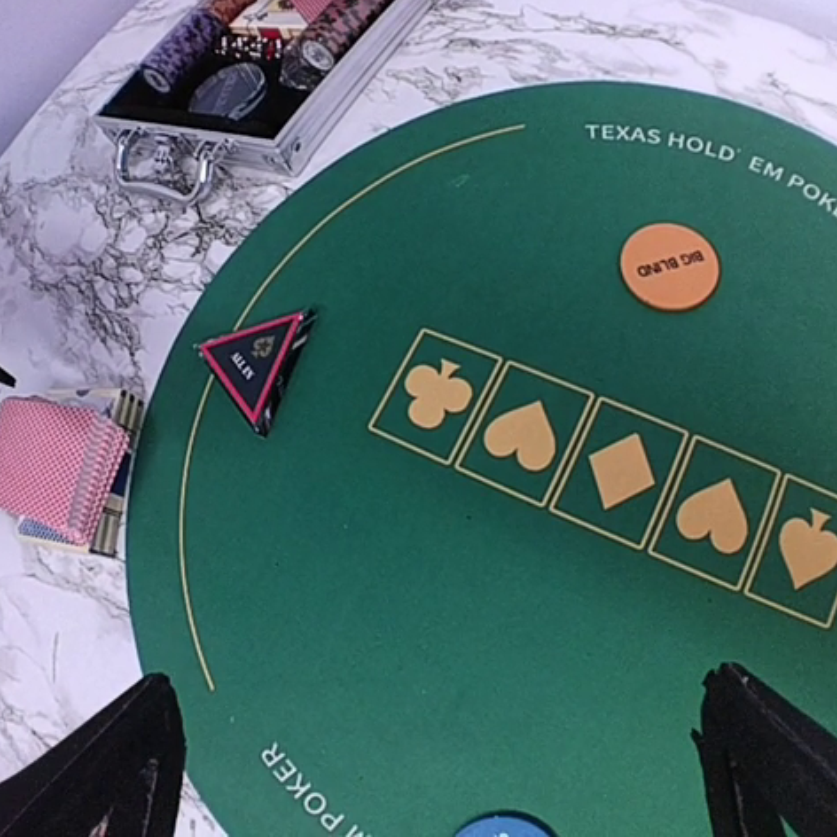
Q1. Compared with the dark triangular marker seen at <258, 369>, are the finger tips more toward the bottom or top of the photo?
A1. Bottom.

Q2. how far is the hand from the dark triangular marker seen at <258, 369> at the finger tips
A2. 23.0 cm.

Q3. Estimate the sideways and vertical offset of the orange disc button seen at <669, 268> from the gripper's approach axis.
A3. Right: 11.2 cm, then up: 2.7 cm.

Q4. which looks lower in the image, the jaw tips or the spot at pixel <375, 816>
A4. The spot at pixel <375, 816>.

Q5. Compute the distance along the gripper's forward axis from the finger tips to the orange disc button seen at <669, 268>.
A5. 21.5 cm.

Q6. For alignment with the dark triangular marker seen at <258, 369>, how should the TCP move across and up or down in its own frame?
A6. Left: 8.9 cm, then down: 2.4 cm.

